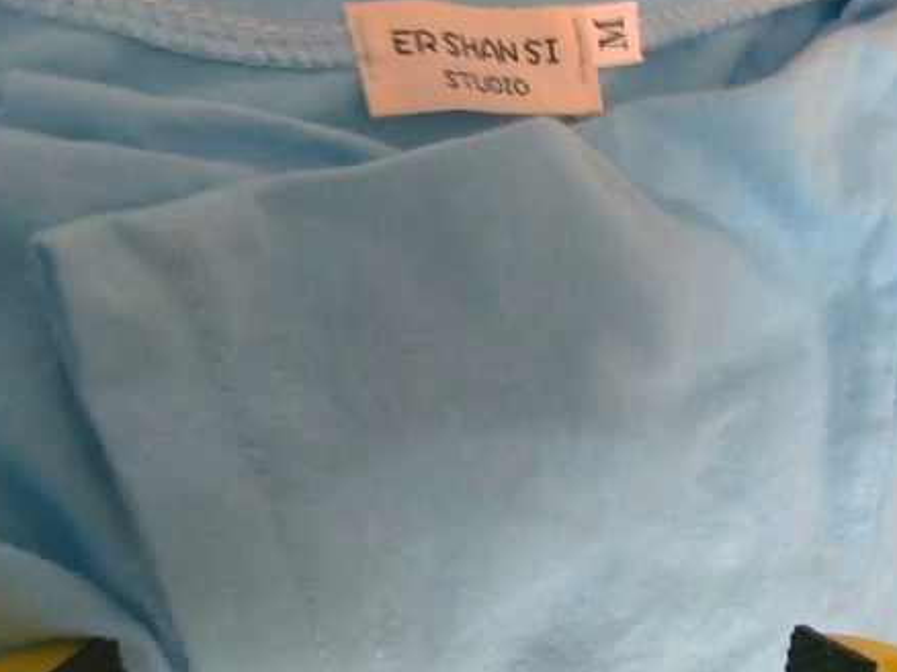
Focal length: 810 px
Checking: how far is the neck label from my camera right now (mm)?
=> The camera is 123 mm from the neck label.
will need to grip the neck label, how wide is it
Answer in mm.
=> Probably around 16 mm.
